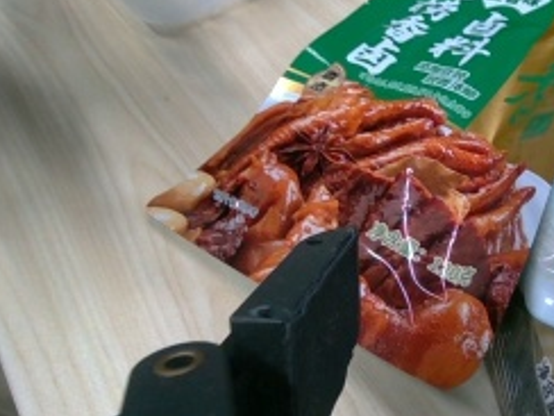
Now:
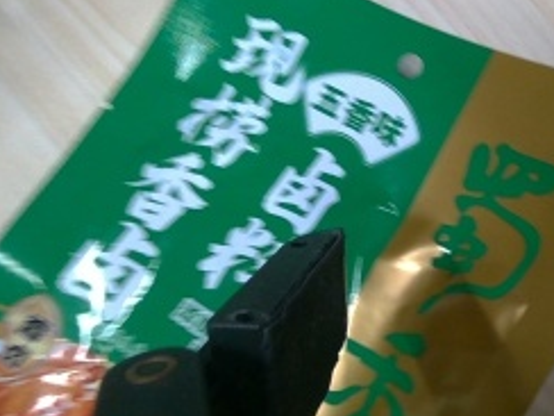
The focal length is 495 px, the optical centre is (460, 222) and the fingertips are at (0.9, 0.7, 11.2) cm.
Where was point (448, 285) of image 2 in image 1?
out of view
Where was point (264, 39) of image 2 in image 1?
out of view
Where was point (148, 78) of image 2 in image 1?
out of view
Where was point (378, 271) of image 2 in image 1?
[536, 47]
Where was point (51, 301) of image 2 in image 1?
[340, 65]
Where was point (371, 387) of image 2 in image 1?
[536, 92]
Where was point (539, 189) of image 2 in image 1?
out of view
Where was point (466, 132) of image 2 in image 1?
out of view
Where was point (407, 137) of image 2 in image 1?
[544, 1]
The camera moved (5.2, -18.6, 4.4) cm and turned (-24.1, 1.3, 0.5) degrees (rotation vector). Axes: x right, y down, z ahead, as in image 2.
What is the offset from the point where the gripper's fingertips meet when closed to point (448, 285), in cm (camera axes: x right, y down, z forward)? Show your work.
In image 1: out of view, so can't triangulate
Estimated depth: about 12.8 cm
Right of the camera = (x - centre x) * depth / focal length = (448 - 460) * 12.8 / 495 = -0.3 cm
Down from the camera = (y - centre y) * depth / focal length = (285 - 222) * 12.8 / 495 = 1.6 cm
From the fingertips = (right, down, depth) - fingertips = (-0.3, 1.6, 12.8) - (0.9, 0.7, 11.2) = (-1.2, 0.9, 1.6) cm
Would closing now pinch that exact spot? maybe
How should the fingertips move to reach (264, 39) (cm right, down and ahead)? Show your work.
In image 1: out of view, so can't triangulate
Estimated depth: about 15.5 cm
Right of the camera = (x - centre x) * depth / focal length = (264 - 460) * 15.5 / 495 = -6.1 cm
Down from the camera = (y - centre y) * depth / focal length = (39 - 222) * 15.5 / 495 = -5.7 cm
From the fingertips = (right, down, depth) - fingertips = (-6.1, -5.7, 15.5) - (0.9, 0.7, 11.2) = (-7.0, -6.4, 4.3) cm
Would closing now pinch that exact spot? no
